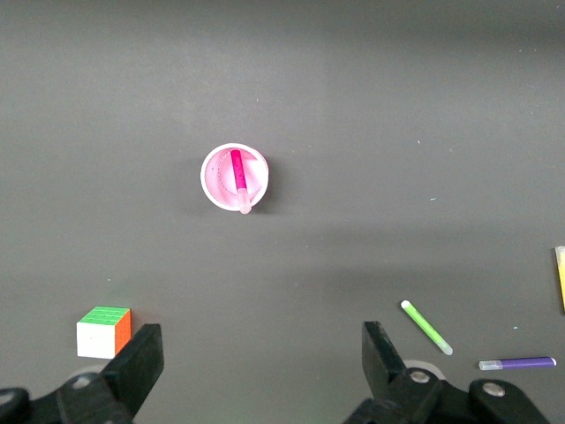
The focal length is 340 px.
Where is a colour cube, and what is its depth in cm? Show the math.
Pixel: (105, 331)
Endpoints: (104, 306), (104, 358)
Size in pixels = 358 − 306 = 52 px
Real size ≈ 8.5 cm
Distance = focal length × real size / size in pixels = 340 × 8.5 / 52 = 55.6 cm
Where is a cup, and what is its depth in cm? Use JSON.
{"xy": [217, 180], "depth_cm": 53.2}
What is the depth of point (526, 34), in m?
0.515
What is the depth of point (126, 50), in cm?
51.9
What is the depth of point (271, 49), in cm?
51.8
